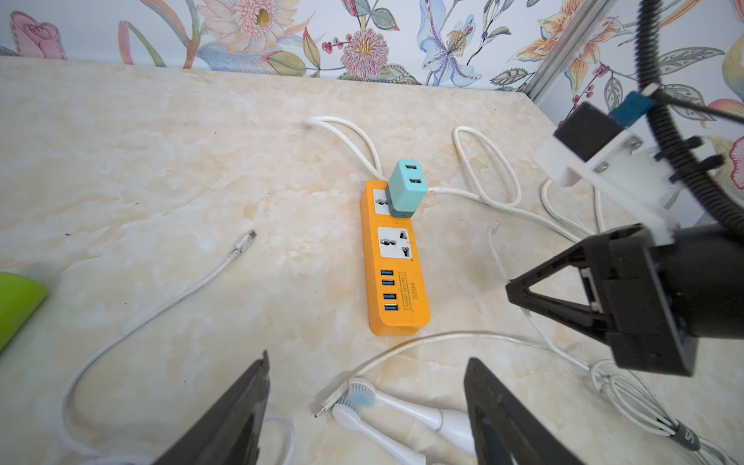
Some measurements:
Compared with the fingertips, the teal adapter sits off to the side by 3.8 cm right.
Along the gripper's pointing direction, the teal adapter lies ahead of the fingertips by 18.0 cm.
